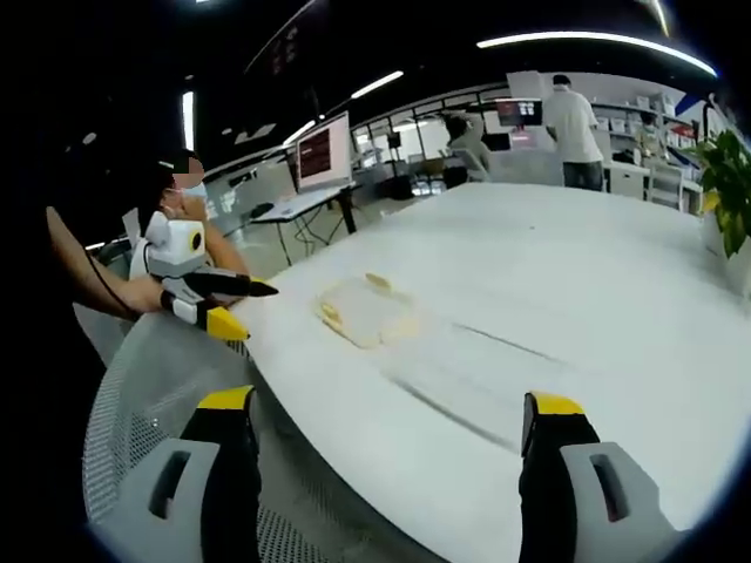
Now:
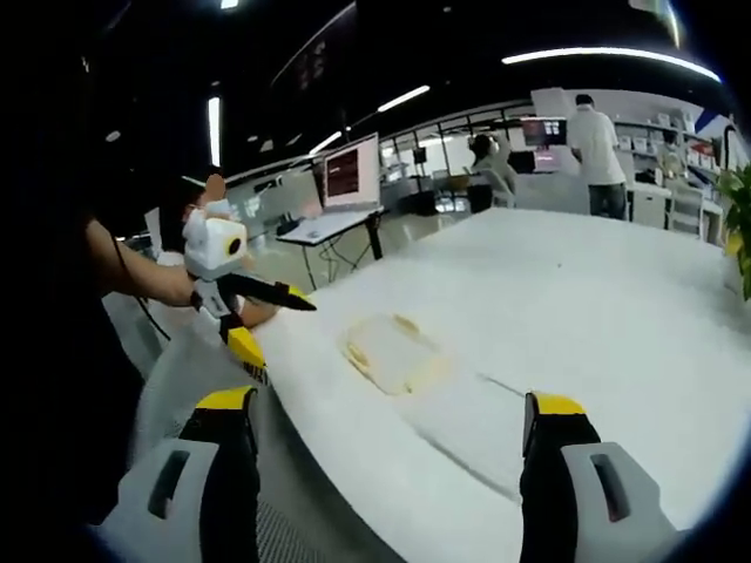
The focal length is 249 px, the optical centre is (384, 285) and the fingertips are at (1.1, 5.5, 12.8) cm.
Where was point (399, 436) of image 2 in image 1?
[374, 387]
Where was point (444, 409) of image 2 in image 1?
[418, 358]
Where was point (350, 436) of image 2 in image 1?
[324, 392]
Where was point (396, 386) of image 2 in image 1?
[369, 340]
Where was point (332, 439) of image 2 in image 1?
[307, 396]
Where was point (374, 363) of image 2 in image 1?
[347, 320]
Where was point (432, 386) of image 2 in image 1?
[406, 337]
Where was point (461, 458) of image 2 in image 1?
[439, 403]
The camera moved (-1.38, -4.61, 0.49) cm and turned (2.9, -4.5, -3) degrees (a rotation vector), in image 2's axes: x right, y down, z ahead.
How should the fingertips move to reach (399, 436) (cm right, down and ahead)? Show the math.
Same point in image 1: (374, 387)
Lens distortion: too large to triangulate
Estimated depth ≈ 23.6 cm
Right of the camera ≈ 1.6 cm
Down from the camera ≈ 16.5 cm
Offset = (right, down, depth) - fingertips = (1.6, 16.5, 23.6) - (1.1, 5.5, 12.8) = (0.5, 11.0, 10.8) cm
Between the fingers? no
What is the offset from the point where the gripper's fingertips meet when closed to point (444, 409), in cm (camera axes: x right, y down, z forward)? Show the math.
Same point in image 1: (418, 358)
Lens distortion: too large to triangulate
Estimated depth ≈ 25.5 cm
Right of the camera ≈ 6.8 cm
Down from the camera ≈ 14.3 cm
Offset = (right, down, depth) - fingertips = (6.8, 14.3, 25.5) - (1.1, 5.5, 12.8) = (5.7, 8.8, 12.7) cm
Between the fingers? no
